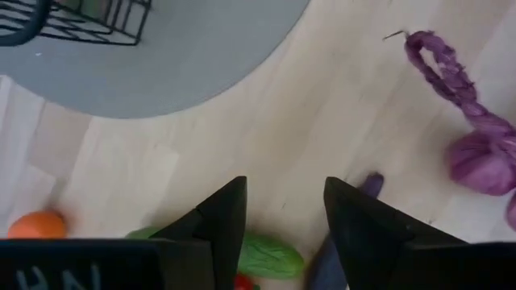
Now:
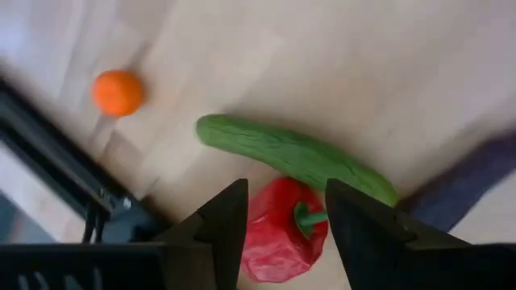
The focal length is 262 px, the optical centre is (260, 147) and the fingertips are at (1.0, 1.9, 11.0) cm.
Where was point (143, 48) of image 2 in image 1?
[59, 186]
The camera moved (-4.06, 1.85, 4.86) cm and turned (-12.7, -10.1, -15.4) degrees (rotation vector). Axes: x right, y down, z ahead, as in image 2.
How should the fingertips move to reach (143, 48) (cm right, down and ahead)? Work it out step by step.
Same point in image 1: (59, 186)
Lens distortion: small
With the camera's turn undone = (59, 186) rotated by (12.7, 10.1, 15.4) degrees = (127, 83)
Shift in y = 83 − 48 = 35 px
Pixels from centre = 83 − 147 = -64 px
Depth = (focal length × move down − pixels from centre × move ahead) ÷ shift = (262 × 1.85 − (-64) × 4.86) ÷ 35 = (484.7 − (-311.04)) ÷ 35 = 795.74 ÷ 35 = 22.7 cm
Right of the camera = (x − centre x) × depth ÷ focal length = (143 − 260) × 22.7 ÷ 262 = -10.1 cm
Down from the camera = (y − centre y) × depth ÷ focal length = (48 − 147) × 22.7 ÷ 262 = -8.6 cm
From the fingertips = (right, down, depth) − fingertips = (-10.1, -8.6, 22.7) − (1.0, 1.9, 11.0) = (-11.1, -10.5, 11.7) cm
Would closing now pinch that exact spot? no
